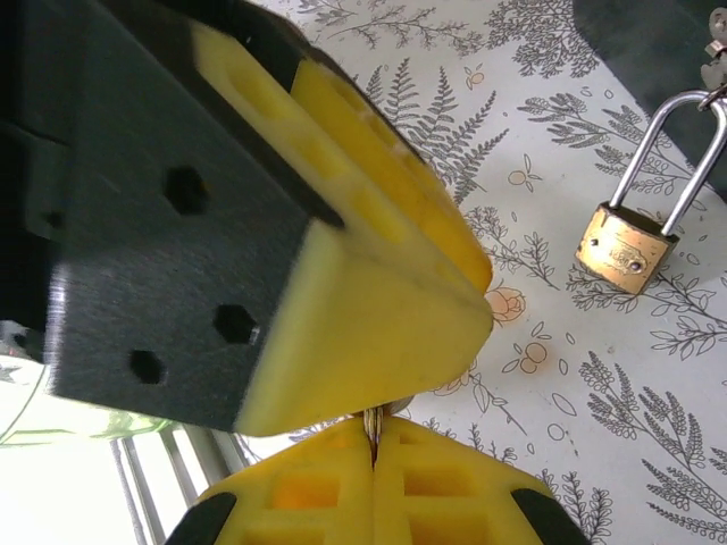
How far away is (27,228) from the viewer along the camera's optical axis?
0.07 m

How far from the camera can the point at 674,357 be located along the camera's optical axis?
0.540 ft

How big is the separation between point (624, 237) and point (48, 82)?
6.95 inches

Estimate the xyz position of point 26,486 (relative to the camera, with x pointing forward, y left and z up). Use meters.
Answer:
(0.321, 0.248, -0.157)

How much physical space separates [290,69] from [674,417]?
17.2cm

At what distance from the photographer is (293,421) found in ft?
0.20

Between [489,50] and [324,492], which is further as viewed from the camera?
[489,50]

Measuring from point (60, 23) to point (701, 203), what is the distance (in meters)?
0.21

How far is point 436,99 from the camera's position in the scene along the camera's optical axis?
263 millimetres

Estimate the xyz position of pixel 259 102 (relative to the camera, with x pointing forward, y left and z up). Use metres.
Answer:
(0.061, 0.015, 0.023)

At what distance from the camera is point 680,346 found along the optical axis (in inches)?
6.48

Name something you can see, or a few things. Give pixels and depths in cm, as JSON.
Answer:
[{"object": "padlock", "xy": [618, 251], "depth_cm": 16.9}, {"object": "key", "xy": [372, 424], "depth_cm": 8.4}]

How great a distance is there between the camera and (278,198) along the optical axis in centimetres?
4.8

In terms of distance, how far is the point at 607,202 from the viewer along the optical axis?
0.17 meters

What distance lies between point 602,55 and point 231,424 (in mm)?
242

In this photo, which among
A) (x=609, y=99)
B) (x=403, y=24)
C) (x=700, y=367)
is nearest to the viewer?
(x=700, y=367)

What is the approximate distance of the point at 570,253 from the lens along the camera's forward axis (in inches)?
7.70

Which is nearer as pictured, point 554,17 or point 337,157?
point 337,157
